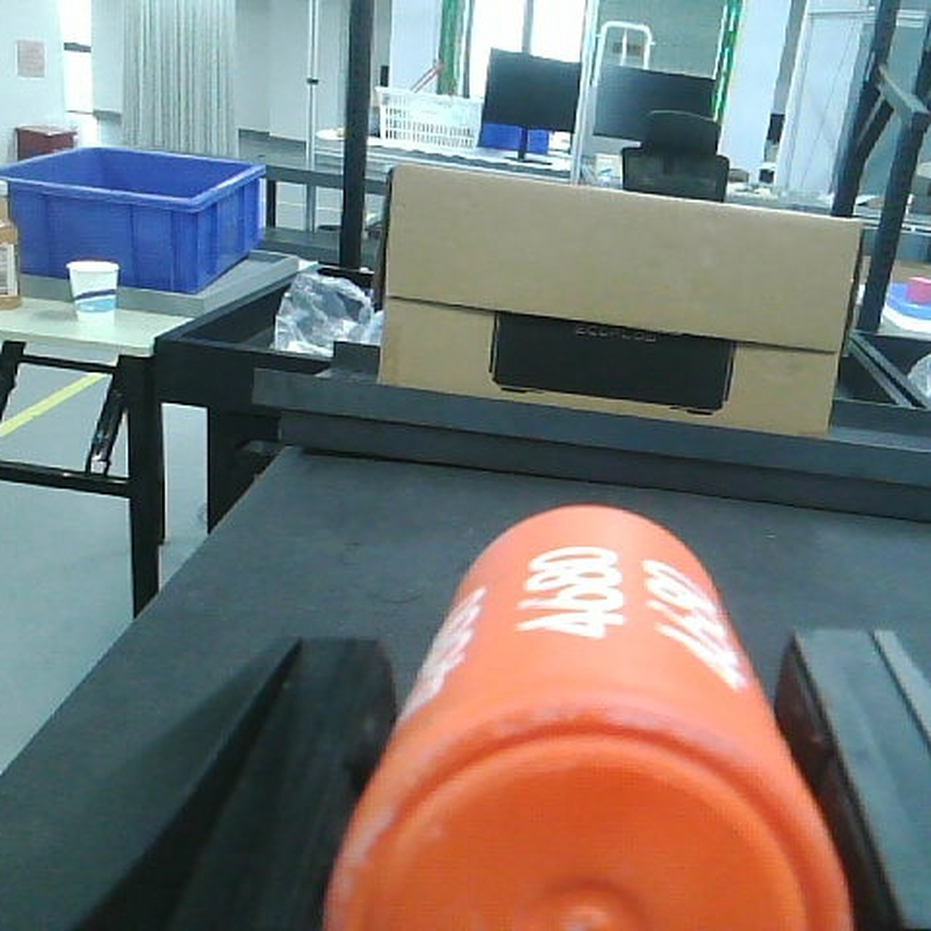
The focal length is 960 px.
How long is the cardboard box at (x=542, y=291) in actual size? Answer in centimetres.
45.2 cm
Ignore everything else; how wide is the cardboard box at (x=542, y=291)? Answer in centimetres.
21.0 cm
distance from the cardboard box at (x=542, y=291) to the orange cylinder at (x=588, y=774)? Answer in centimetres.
85.7 cm
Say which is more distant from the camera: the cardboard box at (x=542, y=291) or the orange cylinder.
The cardboard box
